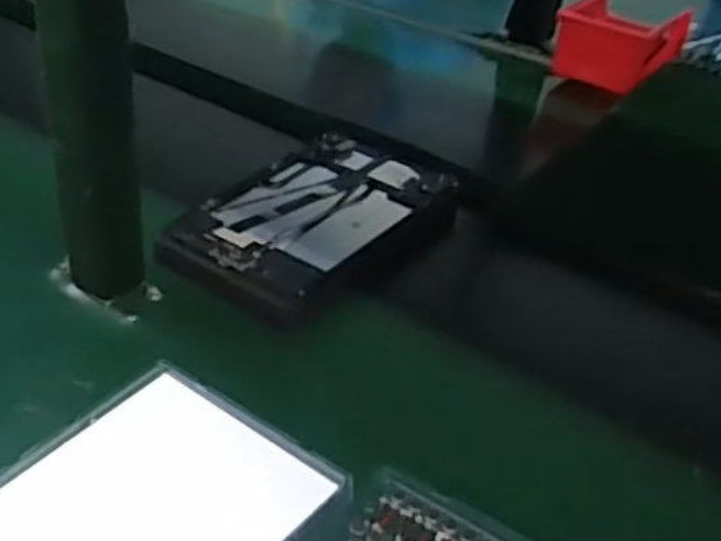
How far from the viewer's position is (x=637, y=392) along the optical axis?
1.267m

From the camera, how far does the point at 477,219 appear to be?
4.640ft

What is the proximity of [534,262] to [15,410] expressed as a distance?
94.7 centimetres

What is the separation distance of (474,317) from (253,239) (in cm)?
75.0

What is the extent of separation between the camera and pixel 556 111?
1.167 metres

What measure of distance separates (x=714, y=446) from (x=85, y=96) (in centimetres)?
89.4

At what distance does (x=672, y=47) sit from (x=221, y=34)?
112.1cm

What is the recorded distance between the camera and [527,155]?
1217 mm

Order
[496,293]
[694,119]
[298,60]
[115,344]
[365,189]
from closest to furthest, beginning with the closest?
[115,344]
[365,189]
[694,119]
[496,293]
[298,60]

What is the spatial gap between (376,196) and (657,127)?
58.2 centimetres

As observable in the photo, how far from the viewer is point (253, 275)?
0.695m

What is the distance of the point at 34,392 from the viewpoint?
1.944ft

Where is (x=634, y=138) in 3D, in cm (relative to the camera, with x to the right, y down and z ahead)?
(35.7, -17.3, 127.2)

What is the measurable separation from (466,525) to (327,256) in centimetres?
26.6

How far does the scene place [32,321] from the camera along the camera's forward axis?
2.126 ft

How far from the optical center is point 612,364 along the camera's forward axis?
1.300 metres

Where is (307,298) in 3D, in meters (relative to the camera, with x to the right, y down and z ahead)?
(-0.042, 0.022, 0.682)

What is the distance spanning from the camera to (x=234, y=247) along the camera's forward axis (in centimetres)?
72.1

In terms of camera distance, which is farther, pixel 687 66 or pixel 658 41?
pixel 687 66

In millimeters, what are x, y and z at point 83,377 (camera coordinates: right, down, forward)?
(-196, 75, 605)

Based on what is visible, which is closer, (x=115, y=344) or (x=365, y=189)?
(x=115, y=344)

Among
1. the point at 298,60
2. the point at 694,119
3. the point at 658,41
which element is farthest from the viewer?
the point at 298,60

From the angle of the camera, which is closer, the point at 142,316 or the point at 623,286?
the point at 142,316
